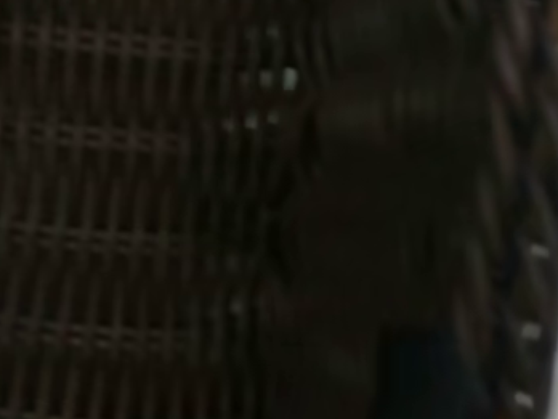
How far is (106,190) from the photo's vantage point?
0.232 m

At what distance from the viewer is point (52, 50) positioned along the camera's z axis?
230 mm

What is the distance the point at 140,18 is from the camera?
231 millimetres

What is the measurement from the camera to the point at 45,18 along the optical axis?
23.0 centimetres

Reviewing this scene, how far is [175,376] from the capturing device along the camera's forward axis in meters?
0.230

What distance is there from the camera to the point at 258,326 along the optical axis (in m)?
0.231

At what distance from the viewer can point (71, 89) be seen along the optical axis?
0.230 metres
